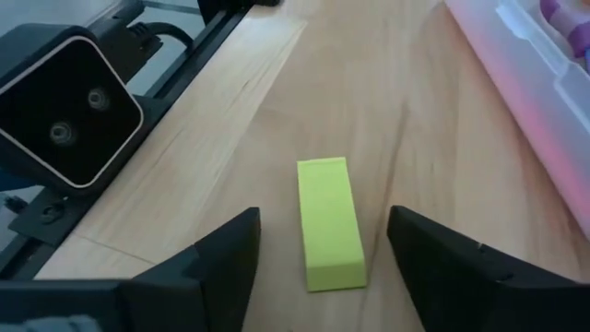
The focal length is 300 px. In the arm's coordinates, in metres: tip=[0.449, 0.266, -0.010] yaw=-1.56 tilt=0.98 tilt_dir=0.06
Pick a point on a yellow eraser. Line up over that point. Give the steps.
Yellow eraser: at (335, 256)
Where the gripper would land: (325, 217)
Error right in the image ≈ 0.002 m
Error up in the image ≈ -0.019 m
Image right, in the arm's axes = (cos(yaw), sin(yaw)) = (cos(-1.56), sin(-1.56)) = (0.011, -1.000)
Image up, in the arm's axes = (-sin(yaw), cos(yaw)) = (1.000, 0.011)
Move = error right · image right + error up · image up = 0.002 · (0.011, -1.000) + (-0.019) · (1.000, 0.011) = (-0.019, -0.002) m
Target = tip + move = (0.449, 0.266) + (-0.019, -0.002) = (0.430, 0.264) m
Distance to move = √((-0.019)² + (-0.002)²) = 0.019 m
Lined up before moving (within 0.02 m)? 0.019 < 0.02, so yes
